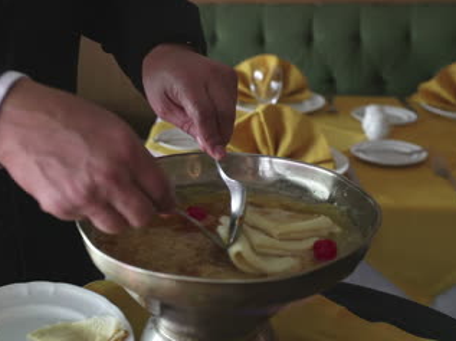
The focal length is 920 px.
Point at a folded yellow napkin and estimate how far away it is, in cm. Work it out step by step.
Pixel: (281, 135)
Endpoints: (235, 124), (330, 148)
Size in the image = √((330 - 235)² + (148 - 124)²) = 98 px
Real size ≈ 17.4 cm
Distance = focal length · real size / size in the image = 920 · 17.4 / 98 = 163.3 cm
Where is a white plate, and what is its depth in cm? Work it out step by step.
Pixel: (295, 105)
Endpoints: (238, 107), (325, 102)
Size in the image = √((325 - 238)² + (107 - 102)²) = 87 px
Real size ≈ 19.7 cm
Distance = focal length · real size / size in the image = 920 · 19.7 / 87 = 208.3 cm
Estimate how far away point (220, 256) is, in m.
0.952
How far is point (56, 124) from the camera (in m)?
0.879
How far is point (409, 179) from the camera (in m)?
1.596
